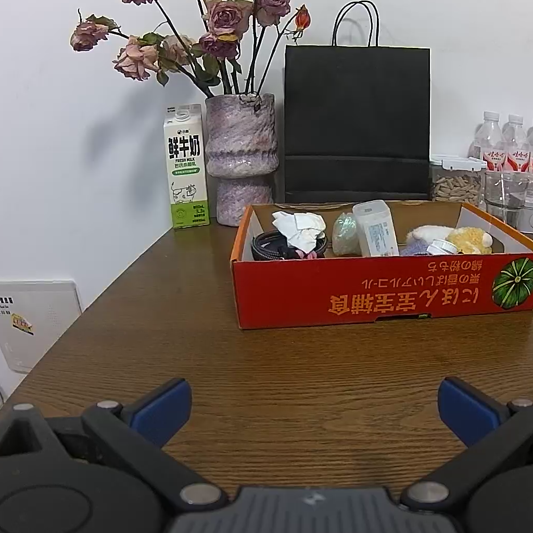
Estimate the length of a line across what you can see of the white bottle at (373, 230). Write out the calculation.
True size ≈ 4.2 cm
Edges: (357, 234), (393, 226)
Size in the image = √((393 − 357)² + (234 − 226)²) = 37 px
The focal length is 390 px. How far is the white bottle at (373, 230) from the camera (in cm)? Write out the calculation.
Depth = focal length × true size ÷ size in the image = 390 × 4.2 ÷ 37 = 44.3 cm
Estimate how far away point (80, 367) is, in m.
0.310
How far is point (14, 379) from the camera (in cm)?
103.6
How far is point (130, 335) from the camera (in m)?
0.362
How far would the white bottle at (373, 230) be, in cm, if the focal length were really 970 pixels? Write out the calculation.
Depth = focal length × true size ÷ size in the image = 970 × 4.2 ÷ 37 = 110.1 cm
